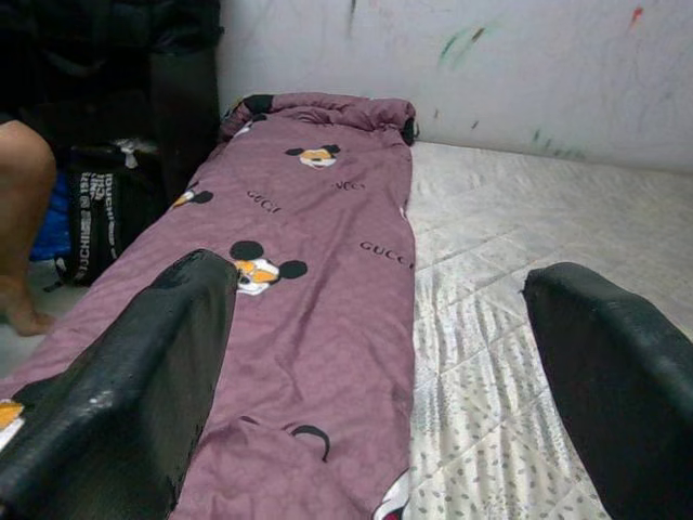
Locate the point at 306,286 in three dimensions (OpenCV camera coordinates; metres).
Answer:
(-0.060, 0.049, 0.682)

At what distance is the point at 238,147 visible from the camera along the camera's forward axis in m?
1.12

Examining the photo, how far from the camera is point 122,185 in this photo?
116.4cm

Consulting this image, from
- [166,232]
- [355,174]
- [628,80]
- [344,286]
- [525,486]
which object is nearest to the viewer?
[525,486]

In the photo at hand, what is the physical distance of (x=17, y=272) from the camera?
1.01 m

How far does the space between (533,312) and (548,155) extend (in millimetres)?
1411

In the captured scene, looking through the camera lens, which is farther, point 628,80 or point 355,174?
point 628,80

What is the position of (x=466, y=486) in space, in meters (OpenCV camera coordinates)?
(0.127, 0.245, 0.465)

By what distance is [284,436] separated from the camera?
44.9 cm

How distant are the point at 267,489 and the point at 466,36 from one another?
122.4cm

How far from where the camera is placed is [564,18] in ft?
3.83

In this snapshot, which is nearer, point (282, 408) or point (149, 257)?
point (282, 408)

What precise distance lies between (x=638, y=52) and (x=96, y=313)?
1408 millimetres

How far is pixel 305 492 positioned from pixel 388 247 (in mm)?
467

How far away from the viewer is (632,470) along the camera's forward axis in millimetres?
67

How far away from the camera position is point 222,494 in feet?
1.24

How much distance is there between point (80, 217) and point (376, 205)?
0.81 meters

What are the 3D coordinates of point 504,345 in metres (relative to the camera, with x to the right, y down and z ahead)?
(0.231, 0.132, 0.644)

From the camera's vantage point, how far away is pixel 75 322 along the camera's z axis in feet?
1.97

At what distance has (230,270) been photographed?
3.79 inches

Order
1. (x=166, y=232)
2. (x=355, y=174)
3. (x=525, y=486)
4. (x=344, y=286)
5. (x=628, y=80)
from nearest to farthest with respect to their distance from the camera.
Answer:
(x=525, y=486) < (x=344, y=286) < (x=166, y=232) < (x=355, y=174) < (x=628, y=80)

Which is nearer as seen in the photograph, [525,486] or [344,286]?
[525,486]

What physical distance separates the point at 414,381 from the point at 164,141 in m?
0.90
